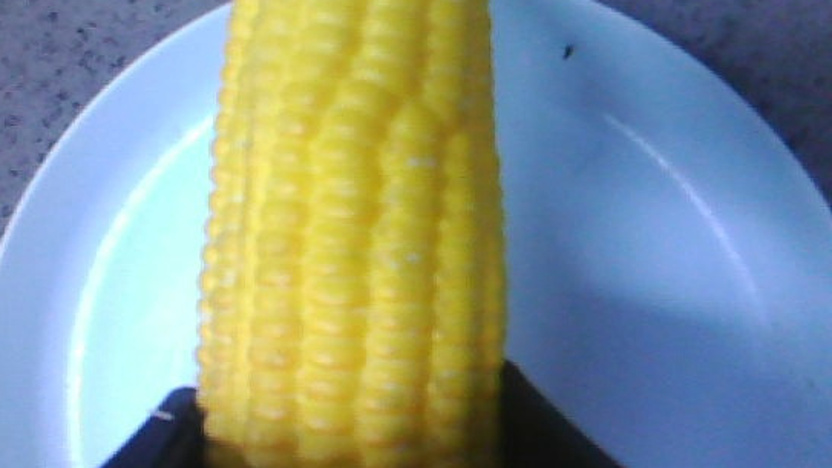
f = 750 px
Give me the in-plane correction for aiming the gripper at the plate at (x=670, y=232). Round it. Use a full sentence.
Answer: Lining the jaws up with the plate requires a translation of 6 centimeters to the right and 2 centimeters up.
